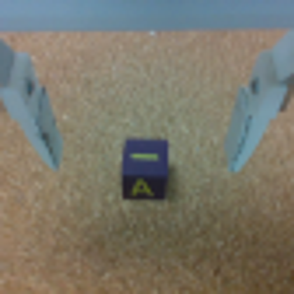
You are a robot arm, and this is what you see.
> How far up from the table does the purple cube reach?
about 34 millimeters
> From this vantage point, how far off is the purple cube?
about 270 millimeters
